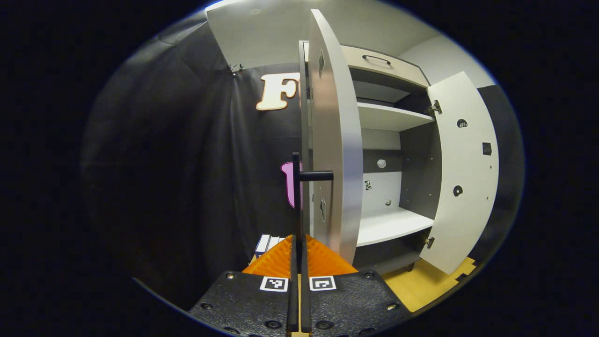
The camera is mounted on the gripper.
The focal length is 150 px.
* **the point at x=281, y=67 vs the point at x=368, y=139 nearer:** The point at x=368, y=139
* **closer to viewer the point at x=415, y=205 vs the point at x=247, y=179:** The point at x=415, y=205
* **foreground pick, the point at x=203, y=221 vs the point at x=267, y=120:** The point at x=203, y=221
* **depth of the point at x=238, y=228:** 72.4 cm
* **the point at x=267, y=120 ↔ the point at x=415, y=205 distance:** 86.8 cm
